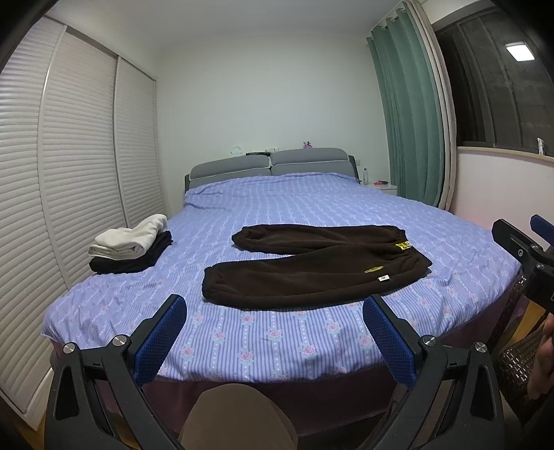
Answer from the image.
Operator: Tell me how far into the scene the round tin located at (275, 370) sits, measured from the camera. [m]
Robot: not found
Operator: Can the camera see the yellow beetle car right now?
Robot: no
Operator: distance camera the point at (200, 151)
[m]
Robot: 2.32 metres
Operator: The point at (243, 244) — depth in m?
Robot: 0.65 metres
Operator: Can you see the bed?
Robot: yes
Operator: Guess how far the green curtain located at (408, 121) is from the lens. [m]
Robot: 1.68 metres
